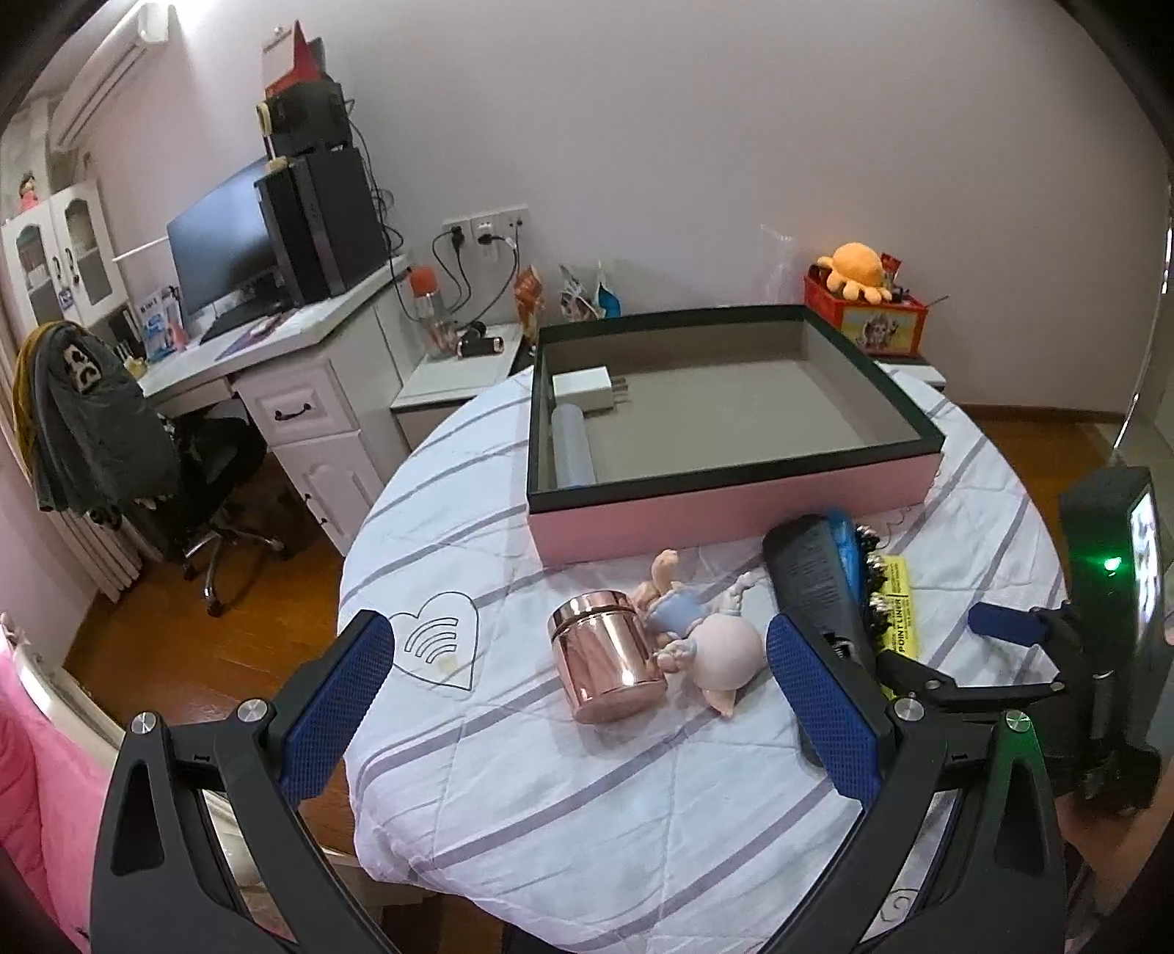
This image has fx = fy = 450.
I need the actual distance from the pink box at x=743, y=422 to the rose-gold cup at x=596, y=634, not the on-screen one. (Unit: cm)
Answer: 23.5 cm.
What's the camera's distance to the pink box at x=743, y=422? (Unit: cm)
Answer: 35.4 cm.
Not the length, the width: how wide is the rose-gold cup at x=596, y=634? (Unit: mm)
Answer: 43 mm.
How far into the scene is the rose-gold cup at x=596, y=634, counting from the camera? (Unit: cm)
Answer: 19.7 cm.
